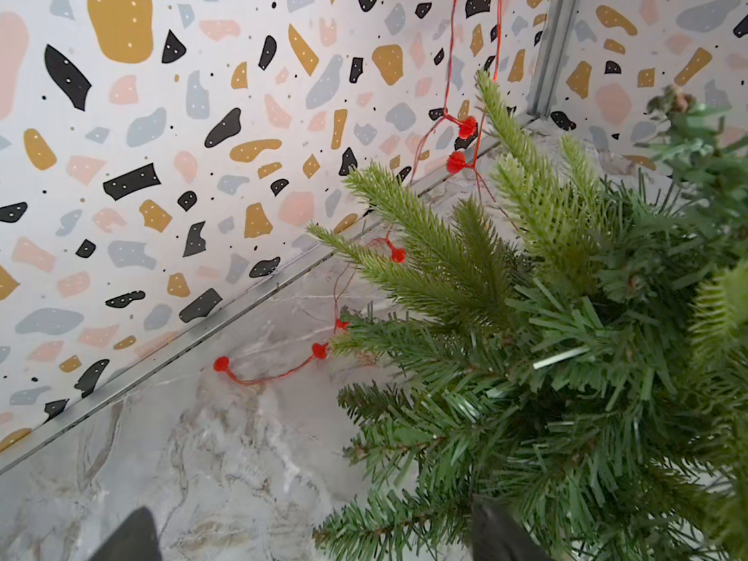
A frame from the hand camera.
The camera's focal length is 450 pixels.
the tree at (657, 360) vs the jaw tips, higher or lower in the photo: higher
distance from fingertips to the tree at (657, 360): 12 cm
